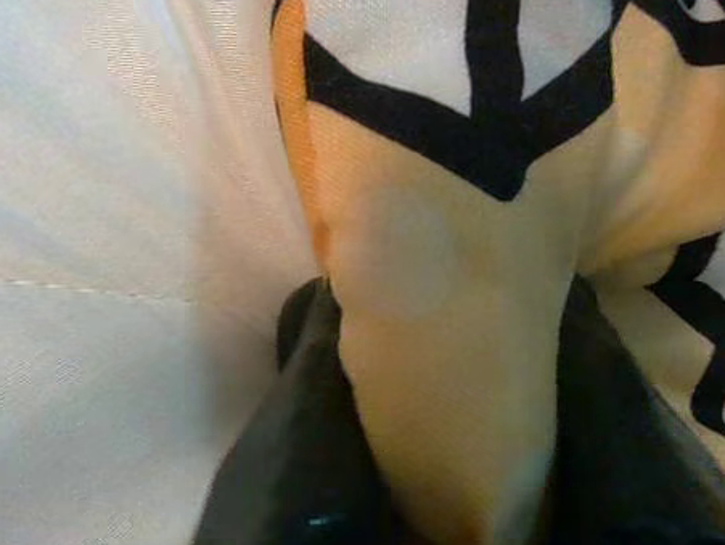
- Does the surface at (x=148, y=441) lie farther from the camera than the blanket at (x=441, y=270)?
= yes
